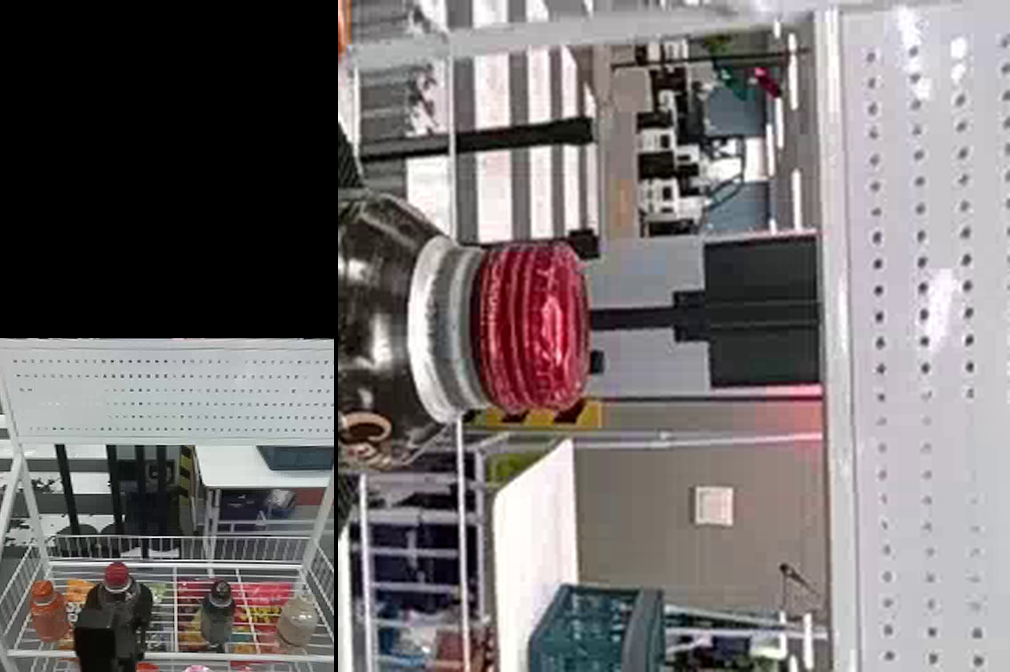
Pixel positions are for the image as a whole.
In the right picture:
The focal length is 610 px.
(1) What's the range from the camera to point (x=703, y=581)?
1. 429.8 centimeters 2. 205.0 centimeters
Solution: 2
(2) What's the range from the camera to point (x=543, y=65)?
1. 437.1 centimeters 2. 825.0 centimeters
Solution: 1
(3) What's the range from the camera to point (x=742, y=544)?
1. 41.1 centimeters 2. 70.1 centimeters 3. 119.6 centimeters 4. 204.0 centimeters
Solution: 4
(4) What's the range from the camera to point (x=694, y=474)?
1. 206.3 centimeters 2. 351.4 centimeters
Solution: 1
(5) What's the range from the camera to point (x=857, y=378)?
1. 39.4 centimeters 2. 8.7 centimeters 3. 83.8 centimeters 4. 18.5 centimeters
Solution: 1
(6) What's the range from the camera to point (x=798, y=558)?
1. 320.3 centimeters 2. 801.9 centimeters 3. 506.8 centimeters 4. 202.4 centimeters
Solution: 4
